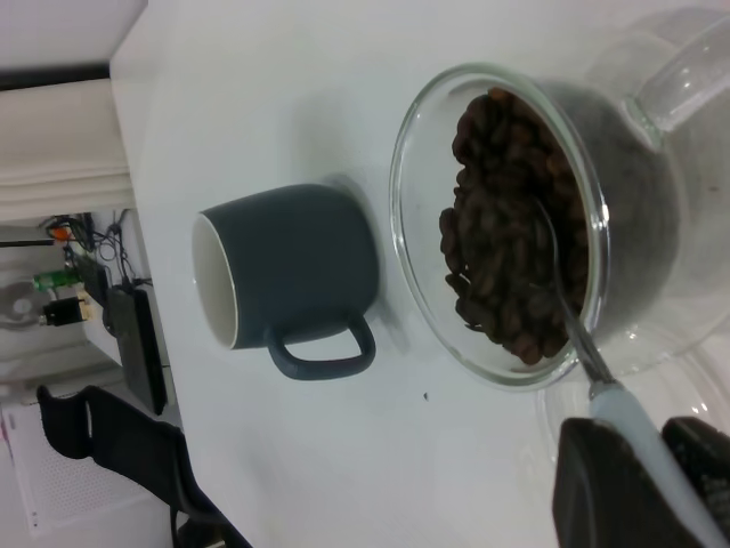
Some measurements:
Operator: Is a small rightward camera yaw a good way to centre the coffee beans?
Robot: yes
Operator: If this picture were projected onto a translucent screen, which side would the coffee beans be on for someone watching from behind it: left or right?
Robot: left
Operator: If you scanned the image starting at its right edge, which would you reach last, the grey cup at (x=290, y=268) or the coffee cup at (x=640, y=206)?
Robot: the grey cup
